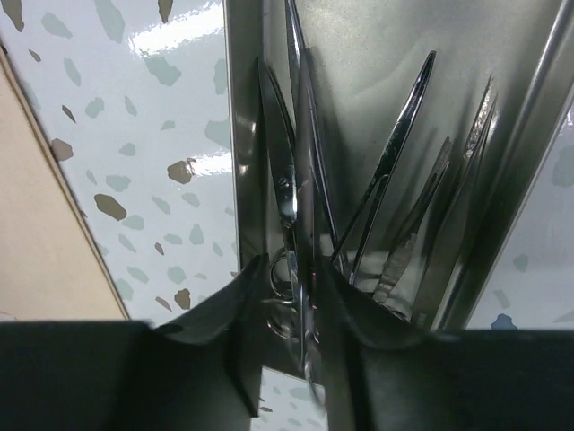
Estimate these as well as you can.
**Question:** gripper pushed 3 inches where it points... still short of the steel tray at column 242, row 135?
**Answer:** No

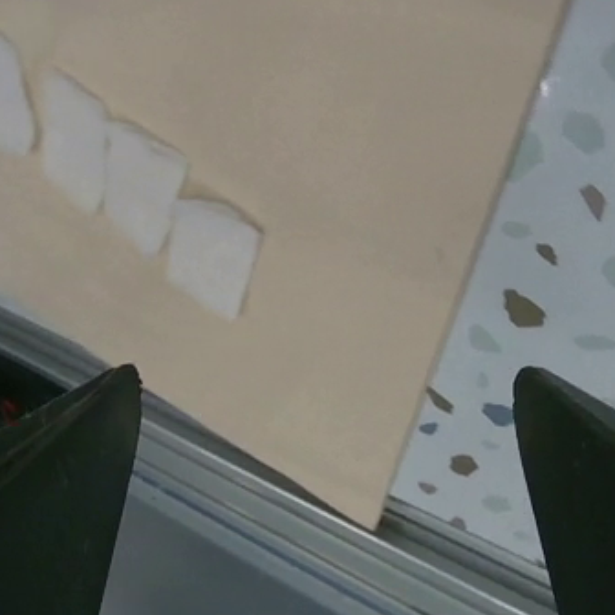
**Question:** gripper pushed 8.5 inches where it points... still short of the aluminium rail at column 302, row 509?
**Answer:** No

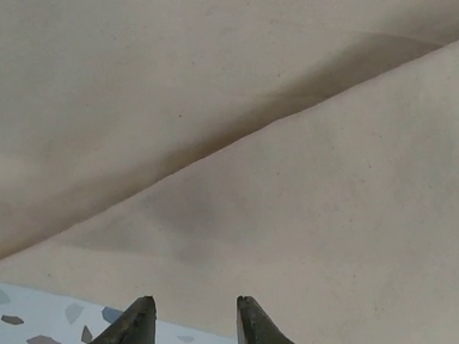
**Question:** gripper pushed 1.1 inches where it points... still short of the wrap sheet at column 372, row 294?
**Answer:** Yes

